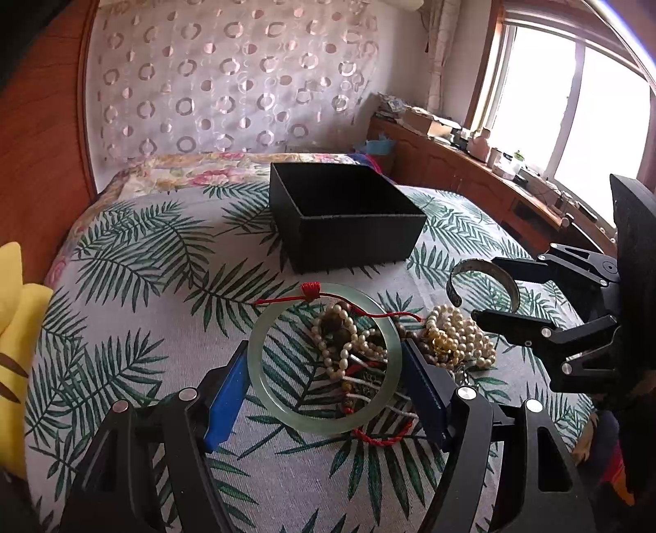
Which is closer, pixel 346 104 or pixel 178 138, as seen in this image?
pixel 178 138

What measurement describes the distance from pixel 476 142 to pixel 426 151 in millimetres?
375

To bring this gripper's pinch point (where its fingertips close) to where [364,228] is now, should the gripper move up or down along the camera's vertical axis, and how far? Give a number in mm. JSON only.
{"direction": "up", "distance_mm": 76}

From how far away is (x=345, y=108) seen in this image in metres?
1.78

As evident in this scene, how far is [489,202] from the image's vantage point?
1.16 m

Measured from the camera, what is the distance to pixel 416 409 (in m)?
0.09

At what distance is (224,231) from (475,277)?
0.29 meters

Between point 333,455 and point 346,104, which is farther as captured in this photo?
point 346,104

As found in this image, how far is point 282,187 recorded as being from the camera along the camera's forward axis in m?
0.21

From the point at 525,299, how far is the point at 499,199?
1.18 m

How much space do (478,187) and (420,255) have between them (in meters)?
1.31

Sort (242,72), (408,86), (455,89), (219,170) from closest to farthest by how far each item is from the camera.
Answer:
1. (219,170)
2. (242,72)
3. (455,89)
4. (408,86)

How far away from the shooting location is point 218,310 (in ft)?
0.58

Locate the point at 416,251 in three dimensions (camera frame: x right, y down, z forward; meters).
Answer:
(0.102, -0.032, 0.277)

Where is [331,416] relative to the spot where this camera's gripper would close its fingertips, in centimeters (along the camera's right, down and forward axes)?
(0.2, 4.8, 0.5)

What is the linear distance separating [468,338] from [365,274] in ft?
0.36

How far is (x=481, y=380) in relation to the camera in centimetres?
16.6

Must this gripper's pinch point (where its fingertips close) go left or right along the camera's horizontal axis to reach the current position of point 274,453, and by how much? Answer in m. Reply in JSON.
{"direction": "left", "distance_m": 0.029}

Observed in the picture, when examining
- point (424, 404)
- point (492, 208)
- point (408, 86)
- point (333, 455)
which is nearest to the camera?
point (424, 404)

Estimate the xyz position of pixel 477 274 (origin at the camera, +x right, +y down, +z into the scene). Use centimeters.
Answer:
(18.4, -0.6, 27.0)

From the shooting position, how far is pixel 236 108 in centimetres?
150.9

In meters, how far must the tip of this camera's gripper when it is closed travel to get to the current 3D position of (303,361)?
0.04

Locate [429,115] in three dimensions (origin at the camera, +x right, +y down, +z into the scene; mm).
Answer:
(718, -1147, 1394)

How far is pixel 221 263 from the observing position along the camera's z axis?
0.21m

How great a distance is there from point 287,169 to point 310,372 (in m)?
0.21

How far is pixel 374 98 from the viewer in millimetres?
1795

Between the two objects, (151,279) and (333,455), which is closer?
(333,455)
